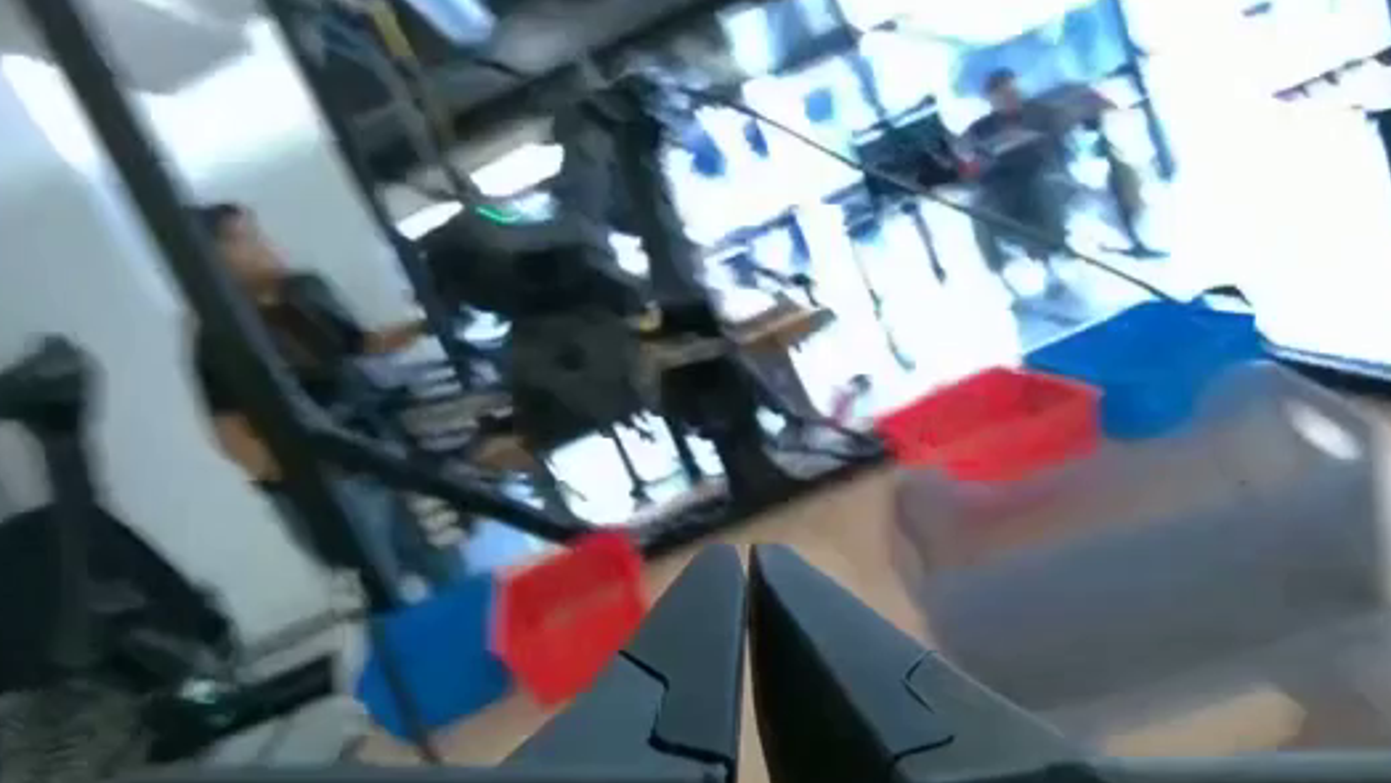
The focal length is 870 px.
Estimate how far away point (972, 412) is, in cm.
67.5
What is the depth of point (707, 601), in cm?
8.6
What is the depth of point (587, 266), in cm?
49.9
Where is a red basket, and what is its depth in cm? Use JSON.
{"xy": [1015, 444], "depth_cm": 56.7}
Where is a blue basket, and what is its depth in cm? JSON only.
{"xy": [1203, 338], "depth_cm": 58.2}
